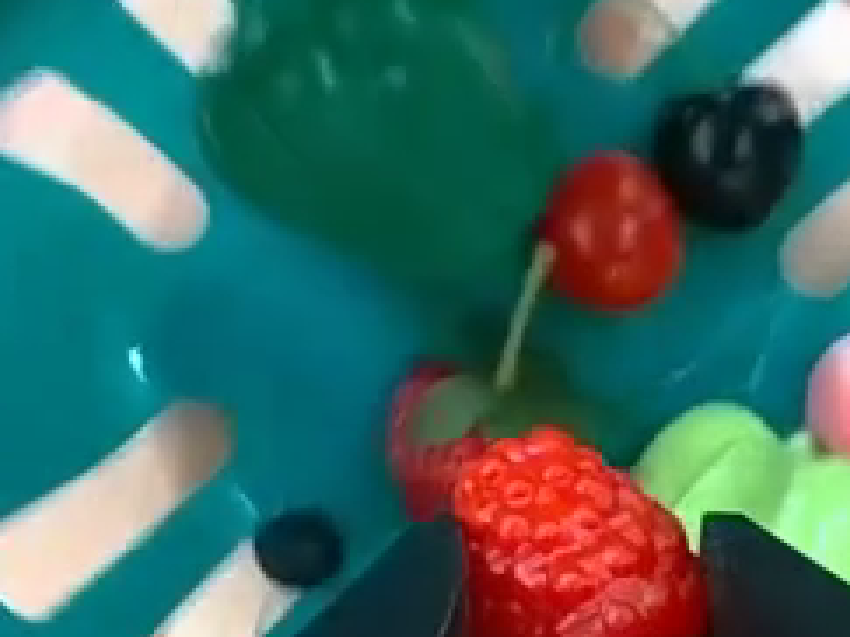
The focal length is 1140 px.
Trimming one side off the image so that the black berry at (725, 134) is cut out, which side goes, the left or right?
Right.
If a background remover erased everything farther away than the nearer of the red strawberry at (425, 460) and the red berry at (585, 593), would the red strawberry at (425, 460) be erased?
Yes.
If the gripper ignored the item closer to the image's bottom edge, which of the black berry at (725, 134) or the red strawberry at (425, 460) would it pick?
The black berry.
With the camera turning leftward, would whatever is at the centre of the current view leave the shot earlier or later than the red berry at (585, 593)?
Later.
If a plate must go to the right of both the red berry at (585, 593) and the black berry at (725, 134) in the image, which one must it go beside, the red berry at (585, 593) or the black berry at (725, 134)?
The black berry.
